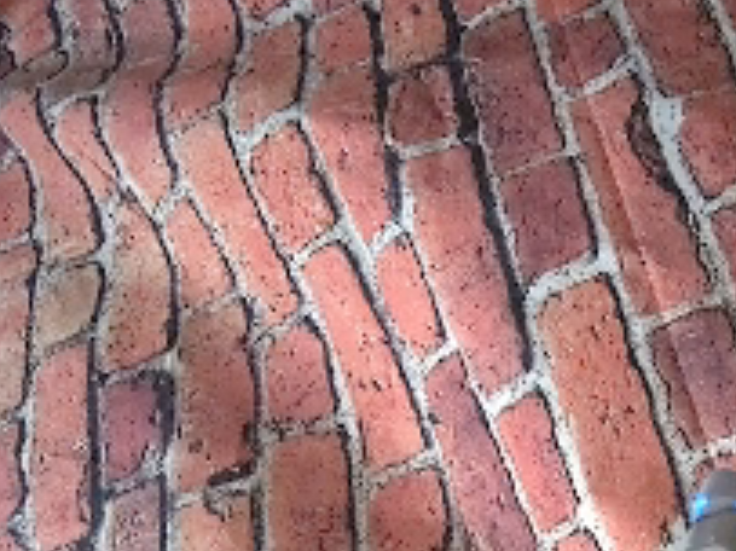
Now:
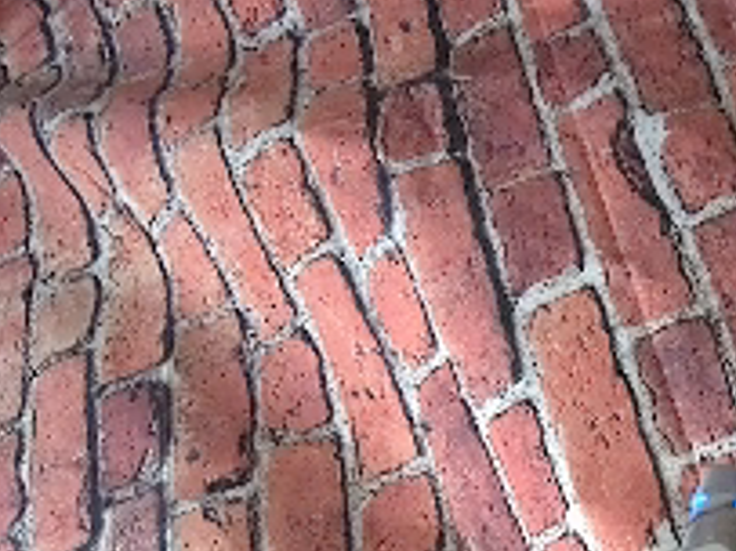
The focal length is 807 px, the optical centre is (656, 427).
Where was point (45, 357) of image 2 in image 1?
[47, 345]
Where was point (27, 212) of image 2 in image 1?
[31, 198]
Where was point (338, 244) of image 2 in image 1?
[345, 231]
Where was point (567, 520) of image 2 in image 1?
[578, 516]
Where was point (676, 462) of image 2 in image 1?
[691, 456]
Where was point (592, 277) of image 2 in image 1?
[607, 265]
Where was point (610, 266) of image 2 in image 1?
[625, 254]
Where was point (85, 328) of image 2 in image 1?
[88, 316]
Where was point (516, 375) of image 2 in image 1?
[527, 365]
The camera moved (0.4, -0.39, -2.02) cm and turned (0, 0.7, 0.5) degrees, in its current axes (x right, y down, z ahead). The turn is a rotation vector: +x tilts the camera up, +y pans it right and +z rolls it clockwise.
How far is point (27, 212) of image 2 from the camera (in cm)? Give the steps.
In image 1: (31, 198)
Lens distortion: small, but non-square pixels can throw off triangulation
Depth ≈ 83.1 cm
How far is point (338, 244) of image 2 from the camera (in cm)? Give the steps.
In image 1: (345, 231)
Lens distortion: small, but non-square pixels can throw off triangulation
Depth ≈ 66.9 cm
